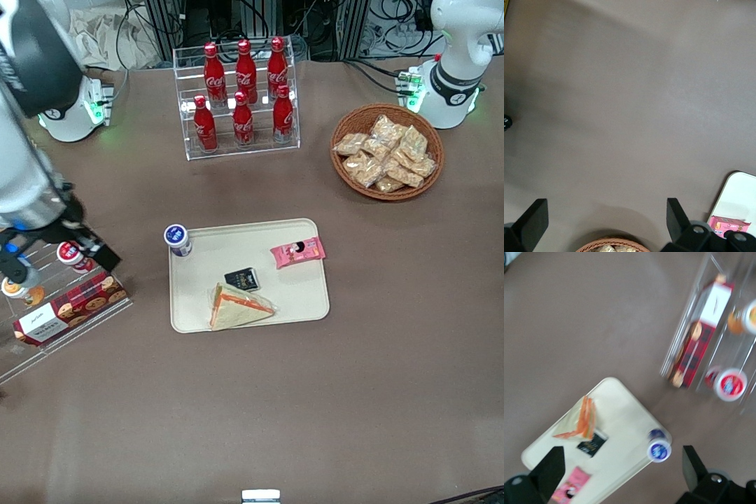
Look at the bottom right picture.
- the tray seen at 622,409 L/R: left
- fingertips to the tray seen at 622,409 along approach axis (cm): 39.5
